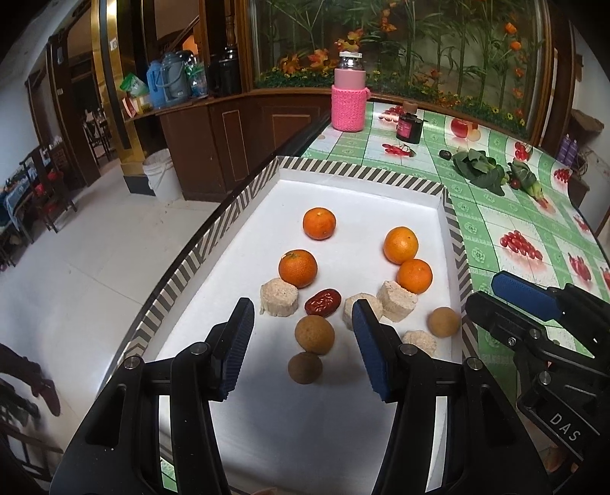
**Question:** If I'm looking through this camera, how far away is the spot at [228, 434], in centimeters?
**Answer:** 11.2 centimeters

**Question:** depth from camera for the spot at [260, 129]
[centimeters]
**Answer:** 128.6 centimeters

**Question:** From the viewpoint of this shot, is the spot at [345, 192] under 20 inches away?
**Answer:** Yes

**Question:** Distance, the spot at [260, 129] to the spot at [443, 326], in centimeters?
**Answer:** 143.2 centimeters

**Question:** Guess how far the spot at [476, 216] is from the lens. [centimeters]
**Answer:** 26.5 centimeters

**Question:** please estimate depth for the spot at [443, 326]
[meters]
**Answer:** 0.146 meters

